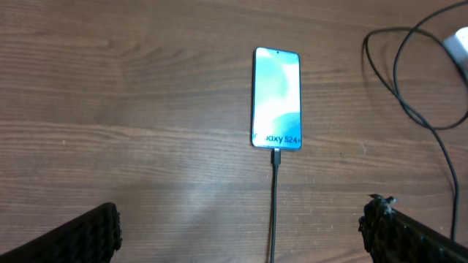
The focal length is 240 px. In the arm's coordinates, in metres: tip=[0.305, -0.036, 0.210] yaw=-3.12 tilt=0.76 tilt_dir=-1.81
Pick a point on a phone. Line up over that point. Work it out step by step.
Phone: at (276, 123)
Spot straight below the gripper: (192, 202)
Error right in the image ~ 0.114 m
Error up in the image ~ 0.111 m
Image right, in the arm's axes = (cos(yaw), sin(yaw)) = (cos(-3.12), sin(-3.12)) = (-1.000, -0.022)
Image up, in the arm's axes = (-sin(yaw), cos(yaw)) = (0.022, -1.000)
Move = error right * image right + error up * image up = 0.114 * (-1.000, -0.022) + 0.111 * (0.022, -1.000) = (-0.112, -0.114) m
New position = tip + move = (0.305, -0.036) + (-0.112, -0.114) = (0.193, -0.150) m
Length of the move = sqrt((-0.112)**2 + (-0.114)**2) = 0.160 m
Lined up already (within 0.02 m)? 0.160 >= 0.02, so no
